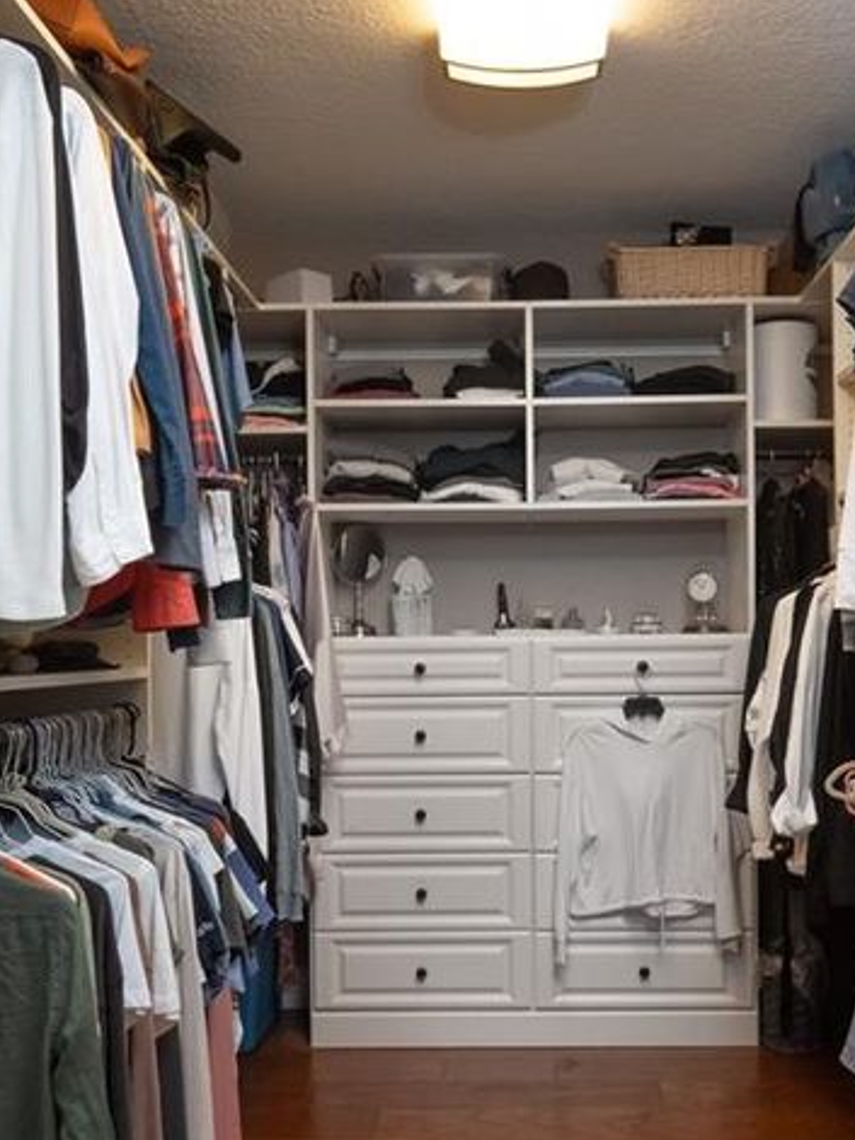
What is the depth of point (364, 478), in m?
3.238
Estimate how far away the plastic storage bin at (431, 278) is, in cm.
327.9
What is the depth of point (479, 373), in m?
3.254
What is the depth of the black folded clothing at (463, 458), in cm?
327.1
